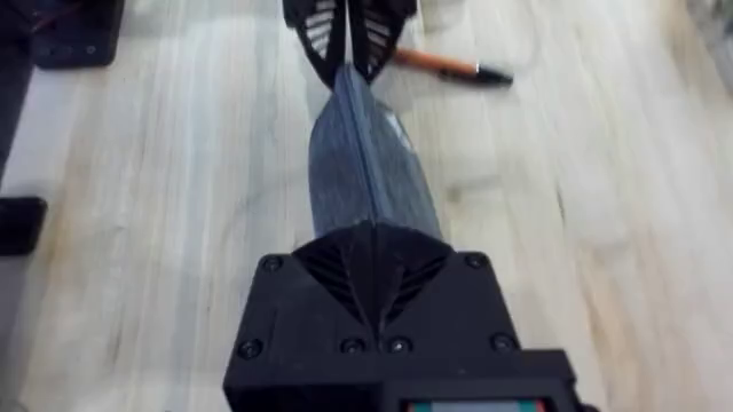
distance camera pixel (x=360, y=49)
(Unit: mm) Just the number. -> 287
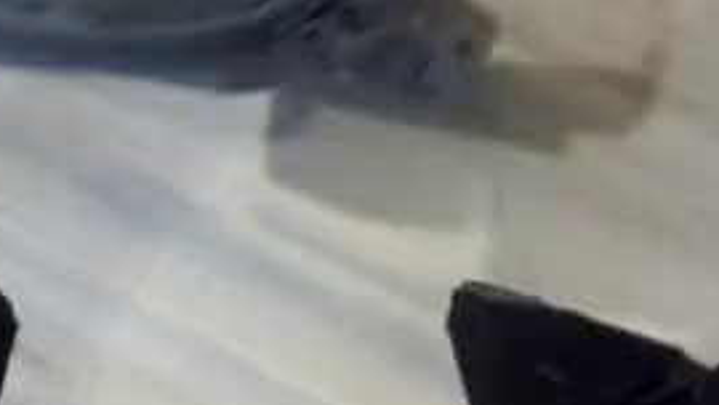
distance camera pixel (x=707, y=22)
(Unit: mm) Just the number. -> 251
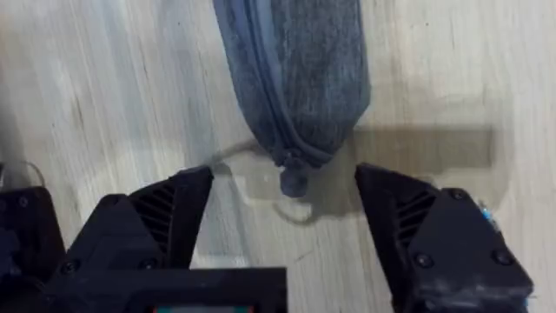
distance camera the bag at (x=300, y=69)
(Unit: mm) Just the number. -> 140
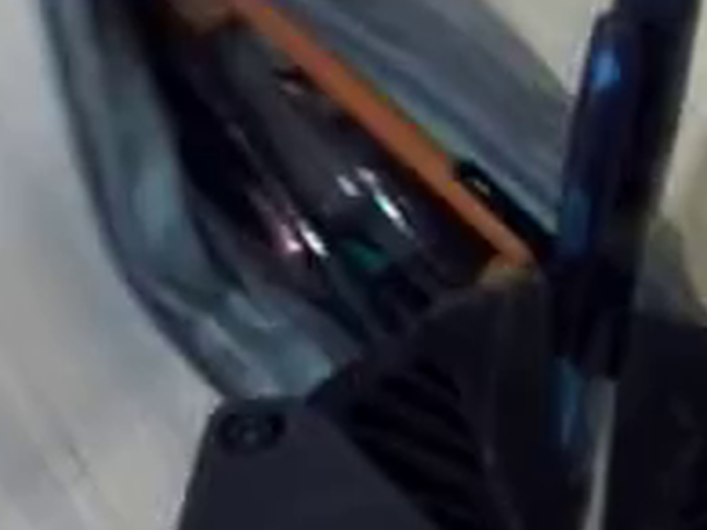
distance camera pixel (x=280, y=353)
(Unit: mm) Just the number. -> 329
